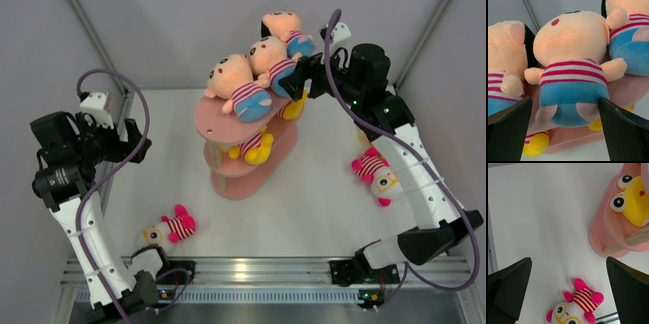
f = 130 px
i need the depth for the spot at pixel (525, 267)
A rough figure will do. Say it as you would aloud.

Five inches.

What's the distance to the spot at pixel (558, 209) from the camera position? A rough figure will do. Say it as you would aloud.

Twenty-one inches.

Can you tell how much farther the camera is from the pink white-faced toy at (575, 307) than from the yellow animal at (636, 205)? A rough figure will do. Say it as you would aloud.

Four inches.

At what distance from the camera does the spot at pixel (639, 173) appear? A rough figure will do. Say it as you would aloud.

Fifteen inches.

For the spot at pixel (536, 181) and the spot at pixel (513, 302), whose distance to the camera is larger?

The spot at pixel (536, 181).

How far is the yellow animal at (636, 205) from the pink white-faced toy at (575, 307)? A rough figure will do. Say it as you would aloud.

Thirteen inches.

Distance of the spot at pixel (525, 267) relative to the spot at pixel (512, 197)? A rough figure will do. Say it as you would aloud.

Twenty inches.

